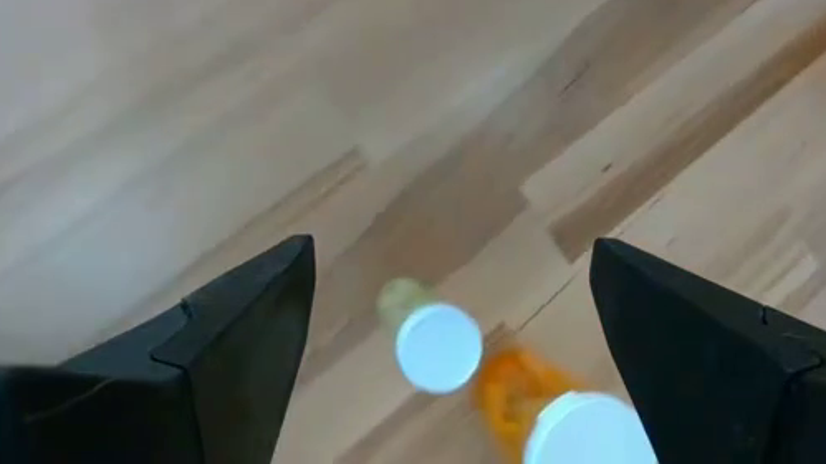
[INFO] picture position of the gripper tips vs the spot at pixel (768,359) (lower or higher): higher
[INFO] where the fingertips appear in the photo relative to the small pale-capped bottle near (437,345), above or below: above
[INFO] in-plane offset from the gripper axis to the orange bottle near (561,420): right by 3.7 centimetres / down by 8.0 centimetres
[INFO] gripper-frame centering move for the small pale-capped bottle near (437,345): left by 0.3 centimetres / down by 5.4 centimetres
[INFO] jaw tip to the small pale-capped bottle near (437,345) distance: 6.9 centimetres
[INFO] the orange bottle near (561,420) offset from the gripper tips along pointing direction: 3.9 centimetres
